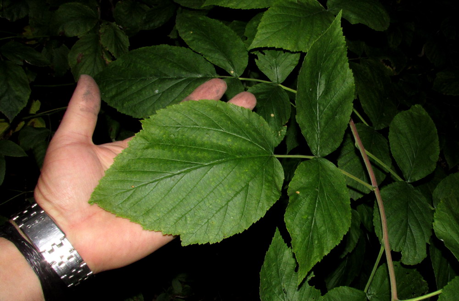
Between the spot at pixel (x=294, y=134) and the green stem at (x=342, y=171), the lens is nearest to the green stem at (x=342, y=171).
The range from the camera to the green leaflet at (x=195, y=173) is 10.2 inches.
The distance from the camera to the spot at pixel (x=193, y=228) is 10.0 inches.
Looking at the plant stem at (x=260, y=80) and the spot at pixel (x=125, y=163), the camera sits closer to the spot at pixel (x=125, y=163).
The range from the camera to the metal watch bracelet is 11.5 inches.
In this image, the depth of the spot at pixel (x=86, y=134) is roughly 12.7 inches.
